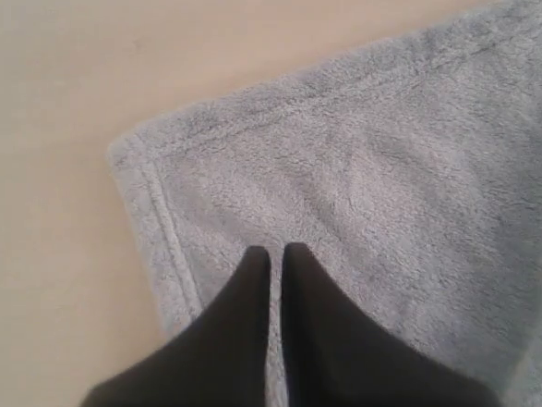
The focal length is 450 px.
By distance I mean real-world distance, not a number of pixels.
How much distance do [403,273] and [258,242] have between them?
0.227 feet

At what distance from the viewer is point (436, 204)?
21.4cm

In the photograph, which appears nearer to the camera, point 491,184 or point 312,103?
point 491,184

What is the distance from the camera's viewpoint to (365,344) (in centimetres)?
7.1

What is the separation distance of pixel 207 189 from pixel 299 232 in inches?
2.09

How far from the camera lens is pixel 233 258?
224mm

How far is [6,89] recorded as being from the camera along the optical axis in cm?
26.8

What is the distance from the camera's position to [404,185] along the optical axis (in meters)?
0.22

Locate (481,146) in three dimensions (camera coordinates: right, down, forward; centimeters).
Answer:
(10.0, -2.7, 21.6)

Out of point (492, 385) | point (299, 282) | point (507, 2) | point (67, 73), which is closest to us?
point (299, 282)

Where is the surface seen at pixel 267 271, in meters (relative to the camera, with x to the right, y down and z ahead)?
(-0.001, 0.015, 0.104)

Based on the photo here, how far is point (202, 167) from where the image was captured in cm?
23.7

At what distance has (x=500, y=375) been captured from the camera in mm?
196

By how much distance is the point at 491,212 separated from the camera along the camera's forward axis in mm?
210

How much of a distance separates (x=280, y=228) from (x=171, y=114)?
0.288 feet

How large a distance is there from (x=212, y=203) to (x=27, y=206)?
10.4 cm

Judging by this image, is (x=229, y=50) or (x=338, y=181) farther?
(x=229, y=50)

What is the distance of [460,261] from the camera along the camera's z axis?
0.682 feet

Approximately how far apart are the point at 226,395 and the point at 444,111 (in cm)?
20.3

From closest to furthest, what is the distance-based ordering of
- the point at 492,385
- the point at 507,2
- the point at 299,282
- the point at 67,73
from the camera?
1. the point at 299,282
2. the point at 492,385
3. the point at 507,2
4. the point at 67,73

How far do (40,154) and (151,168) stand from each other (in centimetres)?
6.7

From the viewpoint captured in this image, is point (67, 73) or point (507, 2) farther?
point (67, 73)

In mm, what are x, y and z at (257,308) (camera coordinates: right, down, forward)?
(-3, 19, 85)
